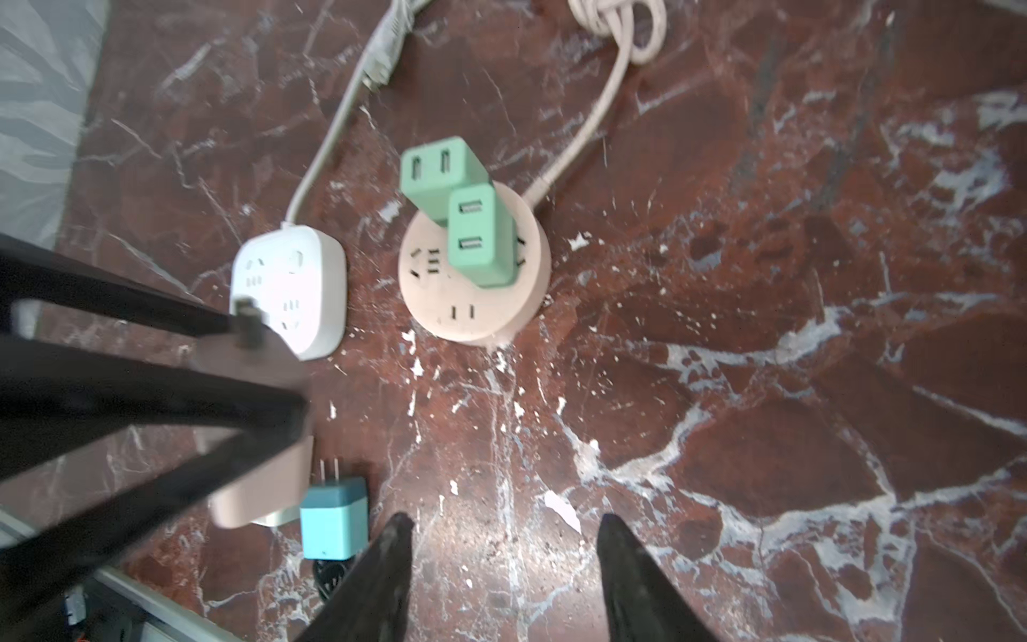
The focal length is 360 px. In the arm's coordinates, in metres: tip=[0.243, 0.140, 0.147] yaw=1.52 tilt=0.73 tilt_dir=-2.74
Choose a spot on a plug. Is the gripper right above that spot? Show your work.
Plug: at (440, 166)
Going straight down, the gripper lands at: (580, 449)
Error right in the image ≈ -0.056 m
Error up in the image ≈ 0.146 m
Image right, in the arm's axes = (cos(yaw), sin(yaw)) = (cos(1.52), sin(1.52)) = (0.051, 0.999)
Image up, in the arm's axes = (-sin(yaw), cos(yaw)) = (-0.999, 0.051)
Move = error right × image right + error up × image up = -0.056 × (0.051, 0.999) + 0.146 × (-0.999, 0.051) = (-0.149, -0.048) m
New position = tip + move = (0.243, 0.140) + (-0.149, -0.048) = (0.094, 0.092) m
Length of the move = √((-0.149)² + (-0.048)²) = 0.157 m
Lined up (within 0.02 m)? 0.157 ≥ 0.02, so no
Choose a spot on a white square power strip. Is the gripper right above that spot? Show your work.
White square power strip: at (290, 264)
Going straight down, the gripper lands at: (580, 449)
Error right in the image ≈ -0.214 m
Error up in the image ≈ 0.128 m
Image right, in the arm's axes = (cos(yaw), sin(yaw)) = (cos(1.52), sin(1.52)) = (0.051, 0.999)
Image up, in the arm's axes = (-sin(yaw), cos(yaw)) = (-0.999, 0.051)
Move = error right × image right + error up × image up = -0.214 × (0.051, 0.999) + 0.128 × (-0.999, 0.051) = (-0.139, -0.207) m
New position = tip + move = (0.243, 0.140) + (-0.139, -0.207) = (0.104, -0.067) m
Length of the move = √((-0.139)² + (-0.207)²) = 0.249 m
Lined up (within 0.02 m)? 0.249 ≥ 0.02, so no
